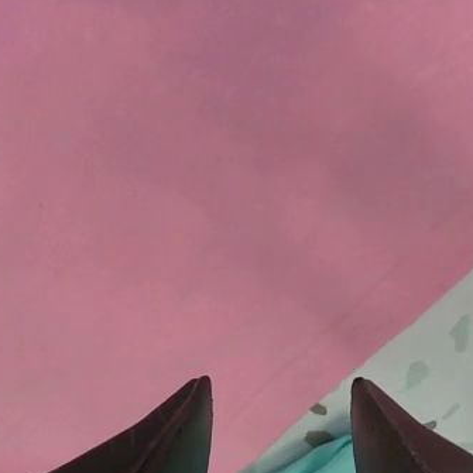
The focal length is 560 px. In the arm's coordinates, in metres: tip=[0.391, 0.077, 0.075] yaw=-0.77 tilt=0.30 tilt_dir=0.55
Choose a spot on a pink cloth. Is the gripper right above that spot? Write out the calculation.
Pink cloth: pixel (109, 188)
Where the gripper would land: (267, 271)
Gap right in the picture ≈ -0.053 m
Gap up in the picture ≈ 0.033 m
Picture right, in the arm's axes = (cos(yaw), sin(yaw)) = (cos(-0.77), sin(-0.77)) = (0.718, -0.696)
Picture up, in the arm's axes = (-sin(yaw), cos(yaw)) = (0.696, 0.718)
Move = gap right * picture right + gap up * picture up = -0.053 * (0.718, -0.696) + 0.033 * (0.696, 0.718) = (-0.015, 0.061) m
Goal = tip + move = (0.391, 0.077) + (-0.015, 0.061) = (0.376, 0.138) m
Distance to move = sqrt((-0.015)^2 + 0.061^2) = 0.063 m
Lined up (within 0.02 m)? 0.063 >= 0.02, so no
